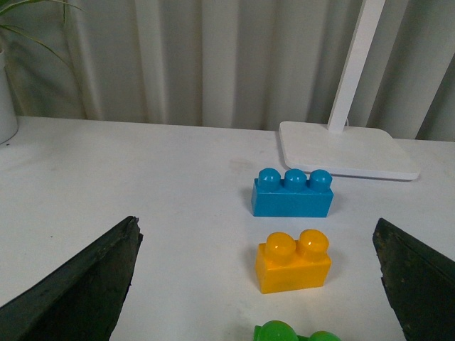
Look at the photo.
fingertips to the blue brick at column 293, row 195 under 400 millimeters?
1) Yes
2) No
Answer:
1)
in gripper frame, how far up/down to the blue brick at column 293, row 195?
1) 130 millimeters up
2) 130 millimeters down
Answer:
2)
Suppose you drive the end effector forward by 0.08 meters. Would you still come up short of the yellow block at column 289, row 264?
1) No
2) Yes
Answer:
2)
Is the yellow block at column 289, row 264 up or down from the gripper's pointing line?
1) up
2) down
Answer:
2)
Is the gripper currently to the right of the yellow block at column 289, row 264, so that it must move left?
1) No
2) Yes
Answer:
1)
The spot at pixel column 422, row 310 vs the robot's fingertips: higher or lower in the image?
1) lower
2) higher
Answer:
1)
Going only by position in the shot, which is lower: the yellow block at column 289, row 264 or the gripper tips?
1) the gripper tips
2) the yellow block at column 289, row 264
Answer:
2)
